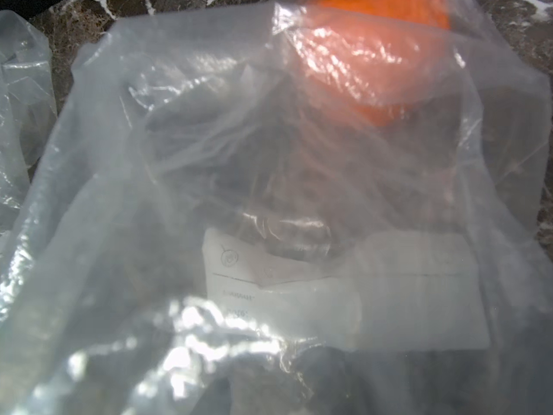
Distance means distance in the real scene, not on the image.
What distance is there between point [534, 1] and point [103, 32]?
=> 350 mm
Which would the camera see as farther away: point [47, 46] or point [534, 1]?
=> point [47, 46]
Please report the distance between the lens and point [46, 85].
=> 256 mm
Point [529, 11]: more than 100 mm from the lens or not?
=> yes
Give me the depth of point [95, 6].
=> 308 mm
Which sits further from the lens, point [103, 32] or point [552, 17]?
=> point [103, 32]
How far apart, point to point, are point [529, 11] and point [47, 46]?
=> 398 mm
